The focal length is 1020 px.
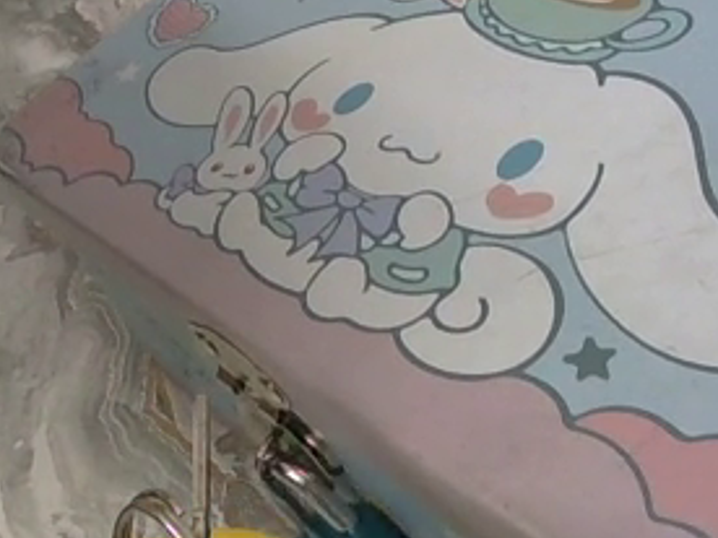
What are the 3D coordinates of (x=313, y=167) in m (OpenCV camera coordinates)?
(-0.008, -0.016, 0.165)

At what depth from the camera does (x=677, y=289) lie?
12.9cm

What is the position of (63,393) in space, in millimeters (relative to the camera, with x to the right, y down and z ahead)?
(-76, 32, 255)

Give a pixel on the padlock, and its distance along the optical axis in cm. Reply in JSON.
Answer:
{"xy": [313, 484], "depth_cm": 16.7}

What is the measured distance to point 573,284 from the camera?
0.440 feet

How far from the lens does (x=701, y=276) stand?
0.426ft

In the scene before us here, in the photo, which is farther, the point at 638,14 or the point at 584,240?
the point at 638,14

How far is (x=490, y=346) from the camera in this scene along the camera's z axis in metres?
0.13

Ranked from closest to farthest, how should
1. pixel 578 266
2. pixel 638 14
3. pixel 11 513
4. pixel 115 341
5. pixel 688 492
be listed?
pixel 688 492 < pixel 578 266 < pixel 638 14 < pixel 11 513 < pixel 115 341

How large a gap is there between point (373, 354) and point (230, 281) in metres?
0.03

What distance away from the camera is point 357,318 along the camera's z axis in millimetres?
141

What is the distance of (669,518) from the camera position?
11.2 centimetres

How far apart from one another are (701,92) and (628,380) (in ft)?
0.16

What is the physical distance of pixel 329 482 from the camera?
0.17 meters

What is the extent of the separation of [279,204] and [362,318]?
0.03 metres

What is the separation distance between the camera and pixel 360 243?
0.494 feet

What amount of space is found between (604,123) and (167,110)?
0.08m

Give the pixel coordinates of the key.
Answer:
(201, 450)

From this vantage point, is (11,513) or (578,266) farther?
(11,513)
